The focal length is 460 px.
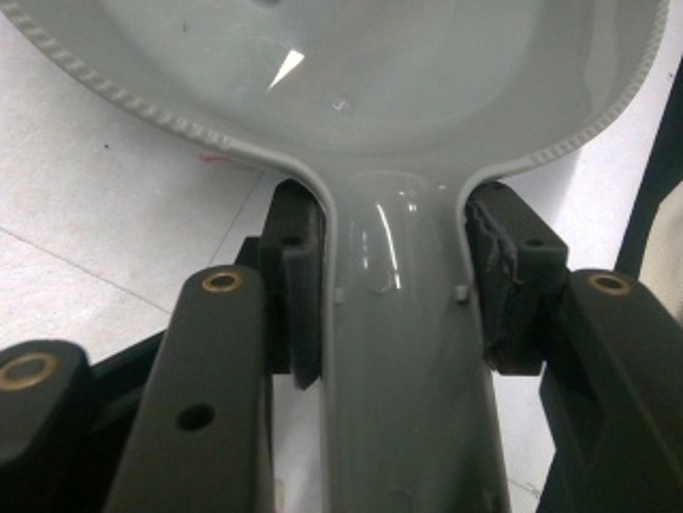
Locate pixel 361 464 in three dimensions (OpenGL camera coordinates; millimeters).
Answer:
(3, -34, -76)

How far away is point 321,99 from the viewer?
12.0 cm

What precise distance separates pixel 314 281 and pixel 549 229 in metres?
0.043

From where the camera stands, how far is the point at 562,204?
140mm

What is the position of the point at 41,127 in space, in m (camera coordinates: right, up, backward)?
(-0.072, 0.031, -0.113)

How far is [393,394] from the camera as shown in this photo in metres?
0.080

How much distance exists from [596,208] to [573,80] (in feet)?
0.143

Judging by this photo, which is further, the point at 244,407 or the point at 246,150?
the point at 246,150

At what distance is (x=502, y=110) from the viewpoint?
0.125m

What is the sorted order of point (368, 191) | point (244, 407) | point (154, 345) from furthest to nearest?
1. point (368, 191)
2. point (154, 345)
3. point (244, 407)

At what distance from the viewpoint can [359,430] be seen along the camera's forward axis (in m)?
0.078

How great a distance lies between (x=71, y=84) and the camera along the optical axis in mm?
116

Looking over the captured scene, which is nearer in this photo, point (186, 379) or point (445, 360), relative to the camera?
point (186, 379)

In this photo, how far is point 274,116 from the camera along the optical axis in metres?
0.116

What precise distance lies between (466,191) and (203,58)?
7.1cm

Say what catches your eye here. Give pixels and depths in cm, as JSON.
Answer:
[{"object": "ribbed bowl", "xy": [387, 73], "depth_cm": 12.5}]

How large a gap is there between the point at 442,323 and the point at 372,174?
37 mm

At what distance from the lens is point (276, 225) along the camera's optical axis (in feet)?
0.282
